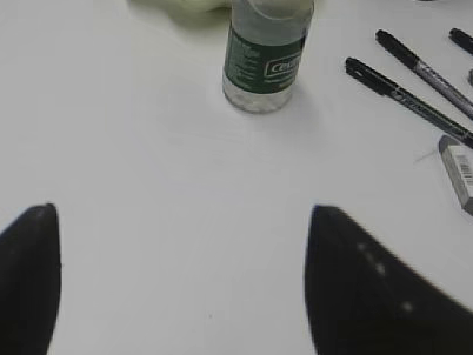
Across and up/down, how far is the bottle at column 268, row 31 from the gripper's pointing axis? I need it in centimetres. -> 6.6 cm right; 2.9 cm down.
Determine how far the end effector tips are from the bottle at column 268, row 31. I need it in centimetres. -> 30.2 cm.
